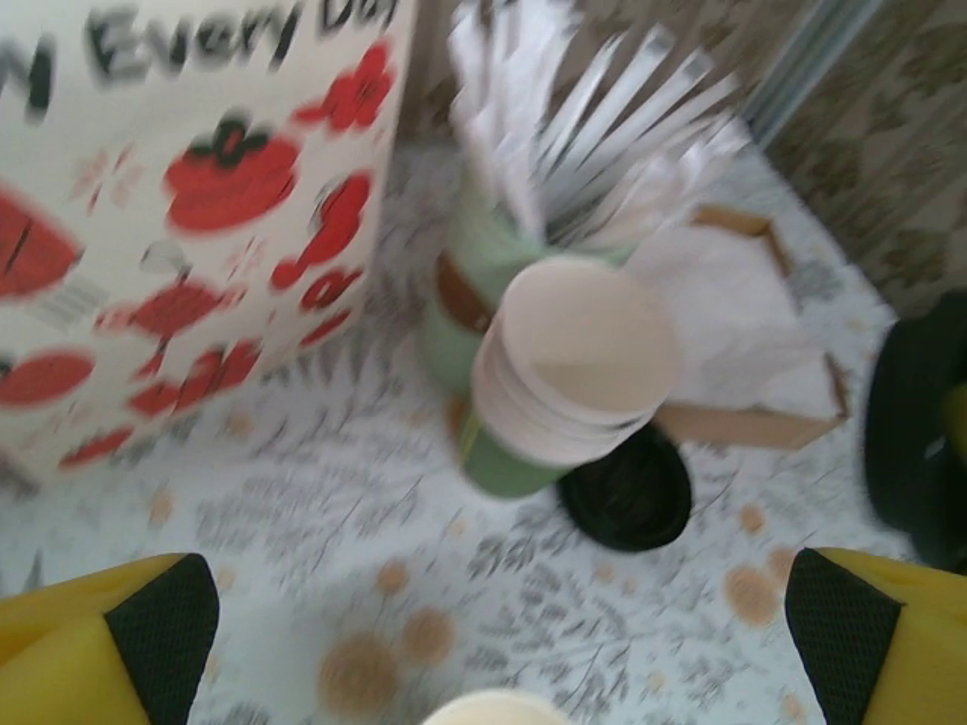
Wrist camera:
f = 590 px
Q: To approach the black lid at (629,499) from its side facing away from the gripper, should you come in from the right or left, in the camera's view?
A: right
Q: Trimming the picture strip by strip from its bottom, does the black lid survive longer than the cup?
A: no
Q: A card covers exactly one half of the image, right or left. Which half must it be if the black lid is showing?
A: left
